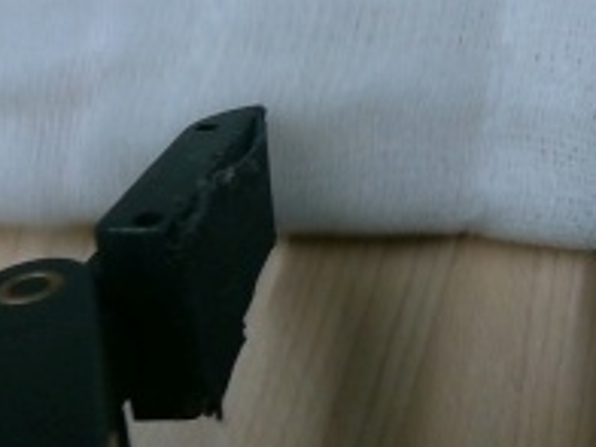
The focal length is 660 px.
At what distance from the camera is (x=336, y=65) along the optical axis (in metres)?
0.116

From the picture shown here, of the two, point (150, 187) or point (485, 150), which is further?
point (485, 150)

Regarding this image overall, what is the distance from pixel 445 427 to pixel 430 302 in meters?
0.019

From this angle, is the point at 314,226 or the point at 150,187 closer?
the point at 150,187

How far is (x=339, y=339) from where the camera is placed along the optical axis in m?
0.107

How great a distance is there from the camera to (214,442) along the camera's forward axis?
4.23 inches

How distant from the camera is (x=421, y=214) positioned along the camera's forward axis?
10.9cm

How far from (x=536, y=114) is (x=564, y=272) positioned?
28 millimetres

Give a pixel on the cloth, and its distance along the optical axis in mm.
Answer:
[387, 34], 116 mm

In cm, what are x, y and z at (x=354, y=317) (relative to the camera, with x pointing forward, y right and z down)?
(10.8, 0.9, 1.5)

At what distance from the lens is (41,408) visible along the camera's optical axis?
59mm

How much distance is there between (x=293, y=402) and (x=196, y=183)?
4.4 centimetres

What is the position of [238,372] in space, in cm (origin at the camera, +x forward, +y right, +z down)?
(10.9, -0.9, 2.3)

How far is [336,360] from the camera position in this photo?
4.20 inches

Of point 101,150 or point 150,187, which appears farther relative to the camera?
point 101,150

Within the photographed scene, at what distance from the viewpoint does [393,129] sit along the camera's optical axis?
110 mm

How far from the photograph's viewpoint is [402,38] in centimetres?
11.5

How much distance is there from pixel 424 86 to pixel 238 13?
0.125ft
